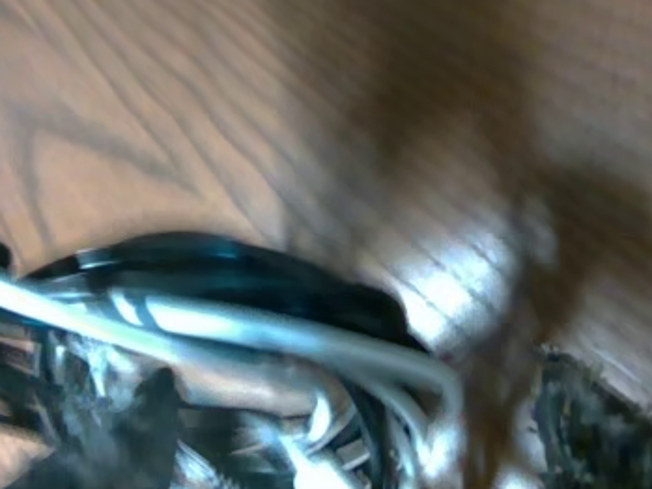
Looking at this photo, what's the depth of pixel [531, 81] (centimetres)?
12.8 centimetres
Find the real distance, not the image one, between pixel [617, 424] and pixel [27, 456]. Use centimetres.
25.3 centimetres
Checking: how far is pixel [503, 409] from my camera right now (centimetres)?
13.6 centimetres
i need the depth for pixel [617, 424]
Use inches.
2.8 inches
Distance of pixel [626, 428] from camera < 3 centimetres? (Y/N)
N
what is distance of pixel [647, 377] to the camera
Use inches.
4.7 inches
